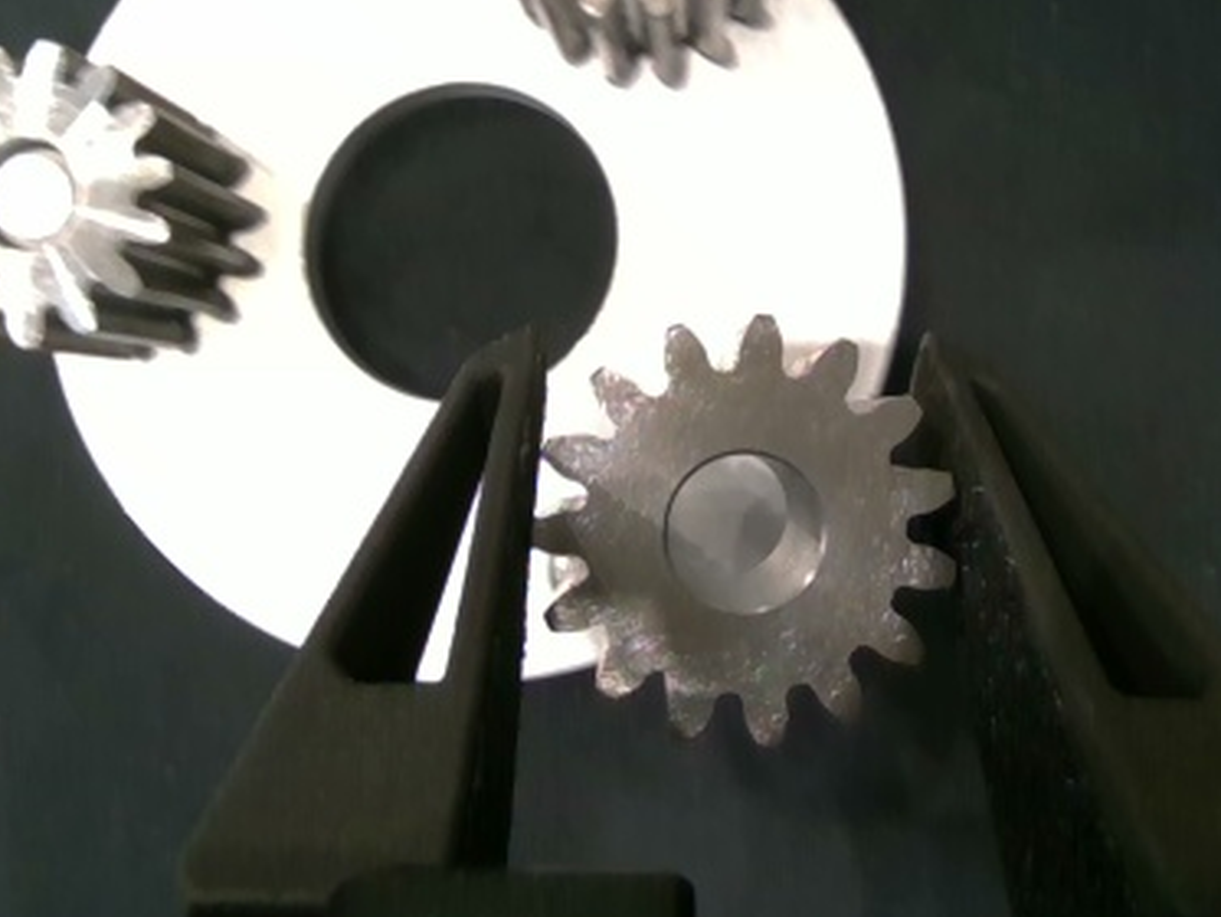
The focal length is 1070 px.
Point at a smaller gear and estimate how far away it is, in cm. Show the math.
Pixel: (67, 188)
Endpoints: (53, 348), (85, 62)
Apparent size = √((85 - 53)² + (348 - 62)²) = 288 px
True size ≈ 4.0 cm
Depth = focal length × true size / apparent size = 1070 × 4.0 / 288 = 14.9 cm
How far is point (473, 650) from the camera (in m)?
0.079
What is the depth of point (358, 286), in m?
0.177
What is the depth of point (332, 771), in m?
0.070
